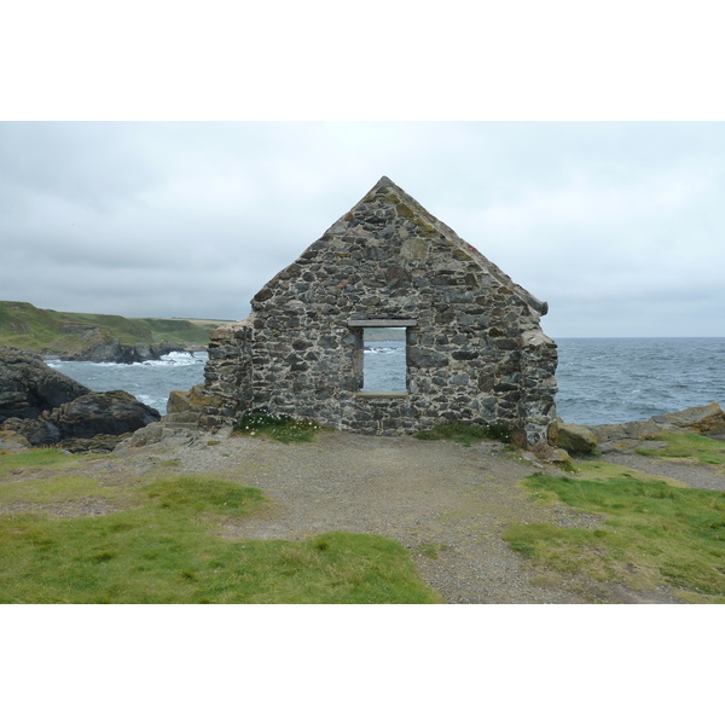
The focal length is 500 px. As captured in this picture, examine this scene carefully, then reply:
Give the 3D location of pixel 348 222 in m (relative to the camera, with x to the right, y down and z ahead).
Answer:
(-0.34, -3.46, 12.27)

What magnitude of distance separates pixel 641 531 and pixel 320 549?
4200 millimetres

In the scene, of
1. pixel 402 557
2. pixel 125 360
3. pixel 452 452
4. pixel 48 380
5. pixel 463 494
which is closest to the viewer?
pixel 402 557

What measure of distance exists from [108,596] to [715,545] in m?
6.95

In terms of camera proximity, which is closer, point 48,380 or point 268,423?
point 268,423

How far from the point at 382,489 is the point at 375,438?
12.6ft

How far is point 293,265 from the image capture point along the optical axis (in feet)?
40.8

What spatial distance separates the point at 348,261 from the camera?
12.3 m

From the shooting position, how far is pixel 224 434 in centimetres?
1130

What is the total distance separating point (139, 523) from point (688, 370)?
67.2 m

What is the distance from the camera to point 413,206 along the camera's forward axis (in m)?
12.4

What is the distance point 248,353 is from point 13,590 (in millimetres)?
8198

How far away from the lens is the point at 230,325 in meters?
12.1

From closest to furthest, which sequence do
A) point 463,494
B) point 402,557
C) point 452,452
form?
point 402,557 < point 463,494 < point 452,452

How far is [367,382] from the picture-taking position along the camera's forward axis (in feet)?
160

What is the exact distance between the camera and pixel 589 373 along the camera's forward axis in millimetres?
57344

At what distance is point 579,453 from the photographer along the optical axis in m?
12.1

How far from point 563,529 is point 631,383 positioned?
4554 cm

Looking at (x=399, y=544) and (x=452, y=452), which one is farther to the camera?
(x=452, y=452)

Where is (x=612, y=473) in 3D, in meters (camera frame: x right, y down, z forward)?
(4.99, 2.21, 9.91)

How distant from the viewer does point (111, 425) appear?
17875 mm

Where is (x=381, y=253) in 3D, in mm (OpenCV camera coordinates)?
(459, -2683, 12148)

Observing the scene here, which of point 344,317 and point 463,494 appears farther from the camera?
point 344,317
